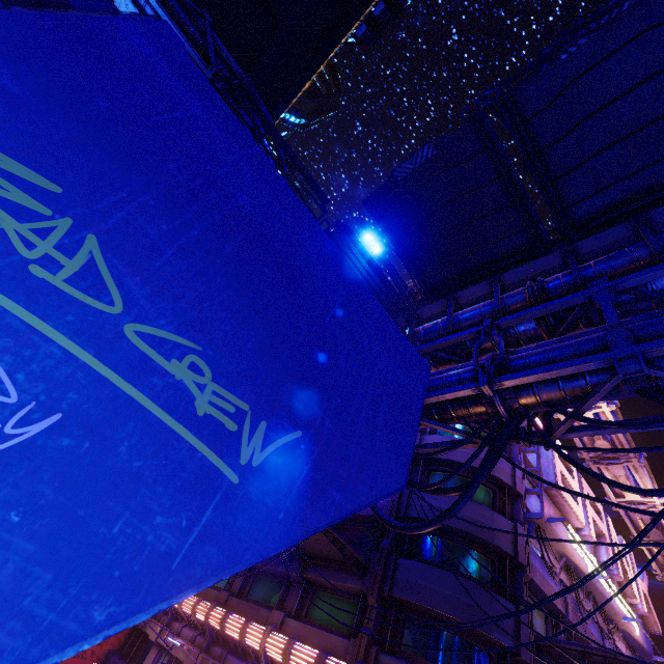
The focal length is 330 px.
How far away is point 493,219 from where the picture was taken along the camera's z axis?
9.92 m

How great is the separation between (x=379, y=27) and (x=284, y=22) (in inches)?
1642

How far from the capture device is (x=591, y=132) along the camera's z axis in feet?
26.1

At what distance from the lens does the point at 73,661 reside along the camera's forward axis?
66.0 ft

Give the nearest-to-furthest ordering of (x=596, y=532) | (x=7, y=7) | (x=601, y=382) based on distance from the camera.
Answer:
(x=7, y=7), (x=601, y=382), (x=596, y=532)

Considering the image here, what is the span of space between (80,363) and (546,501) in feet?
61.7

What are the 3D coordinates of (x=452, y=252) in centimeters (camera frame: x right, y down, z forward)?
(399, -262, 1097)

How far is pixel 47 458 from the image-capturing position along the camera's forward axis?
7.96 ft

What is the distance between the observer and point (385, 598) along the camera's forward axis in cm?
1274

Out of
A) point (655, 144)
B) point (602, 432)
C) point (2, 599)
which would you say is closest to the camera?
point (2, 599)

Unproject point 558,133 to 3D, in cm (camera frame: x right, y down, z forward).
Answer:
(560, -490, 820)

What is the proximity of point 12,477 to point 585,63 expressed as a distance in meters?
11.5

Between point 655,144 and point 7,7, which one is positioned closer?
point 7,7

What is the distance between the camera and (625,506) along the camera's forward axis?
201 inches

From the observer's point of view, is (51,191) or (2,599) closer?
(2,599)

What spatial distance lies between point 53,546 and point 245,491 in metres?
1.51

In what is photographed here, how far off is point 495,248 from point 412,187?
126 inches

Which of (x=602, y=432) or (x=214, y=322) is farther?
(x=602, y=432)

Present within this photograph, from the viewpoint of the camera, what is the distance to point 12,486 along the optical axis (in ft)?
7.42

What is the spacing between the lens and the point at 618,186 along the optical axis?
27.4ft

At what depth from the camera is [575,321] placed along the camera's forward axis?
830cm

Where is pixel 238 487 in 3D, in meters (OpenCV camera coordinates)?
(-0.95, 1.56, 3.34)

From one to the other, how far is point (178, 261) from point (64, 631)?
314 cm
